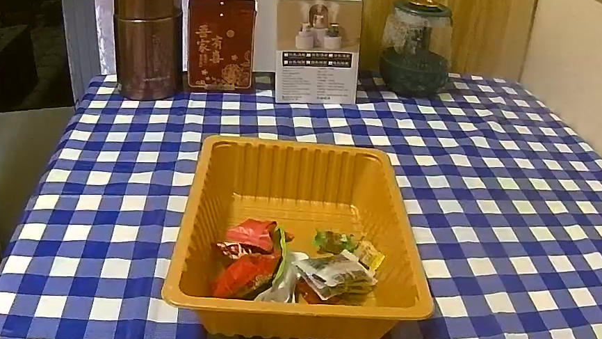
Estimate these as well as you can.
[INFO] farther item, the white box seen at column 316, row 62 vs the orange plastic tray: The white box
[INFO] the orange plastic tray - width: 21.4 cm
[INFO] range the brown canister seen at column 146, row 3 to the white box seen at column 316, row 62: 28.4 cm
